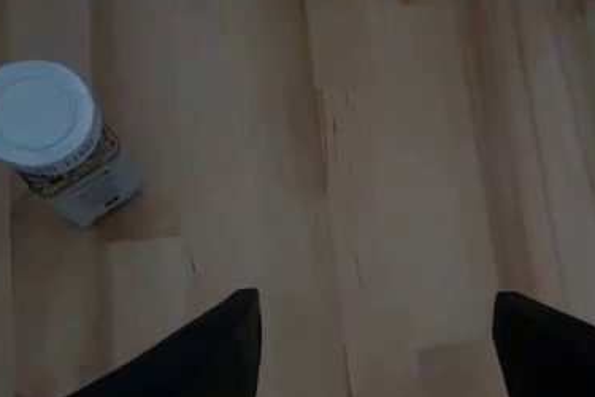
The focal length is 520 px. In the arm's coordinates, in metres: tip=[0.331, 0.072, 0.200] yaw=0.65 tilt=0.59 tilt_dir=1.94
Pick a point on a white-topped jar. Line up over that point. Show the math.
White-topped jar: at (40, 134)
Spot straight below the gripper: (290, 321)
Offset right in the picture ≈ -0.109 m
Offset up in the picture ≈ 0.069 m
Picture right, in the arm's axes = (cos(yaw), sin(yaw)) = (cos(0.65), sin(0.65)) = (0.796, 0.605)
Picture up, in the arm's axes = (-sin(yaw), cos(yaw)) = (-0.605, 0.796)
Move = offset right · picture right + offset up · picture up = -0.109 · (0.796, 0.605) + 0.069 · (-0.605, 0.796) = (-0.129, -0.011) m
New position = tip + move = (0.331, 0.072) + (-0.129, -0.011) = (0.202, 0.061) m
Distance to move = √((-0.129)² + (-0.011)²) = 0.129 m
Lined up before moving (within 0.02 m)? 0.129 ≥ 0.02, so no
